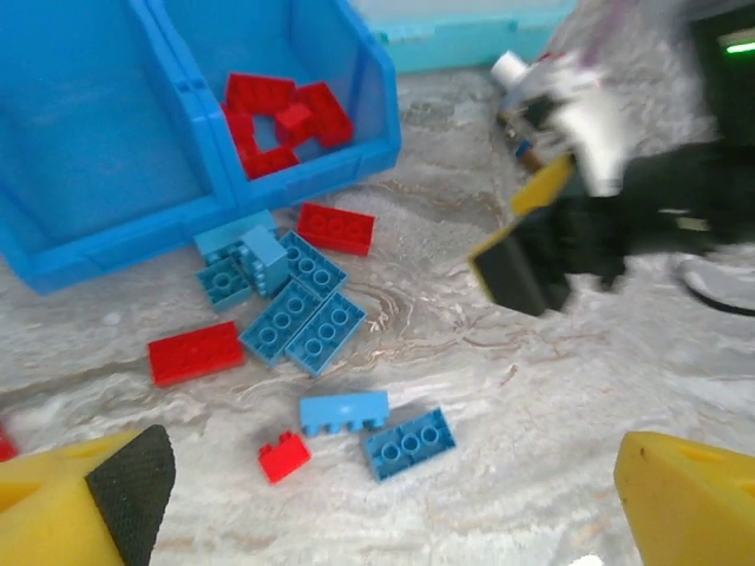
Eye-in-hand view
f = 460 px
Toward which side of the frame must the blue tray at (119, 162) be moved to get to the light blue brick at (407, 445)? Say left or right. right
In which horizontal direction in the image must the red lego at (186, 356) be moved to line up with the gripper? right
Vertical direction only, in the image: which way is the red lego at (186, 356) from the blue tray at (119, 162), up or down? down
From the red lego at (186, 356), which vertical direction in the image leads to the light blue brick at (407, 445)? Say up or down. down
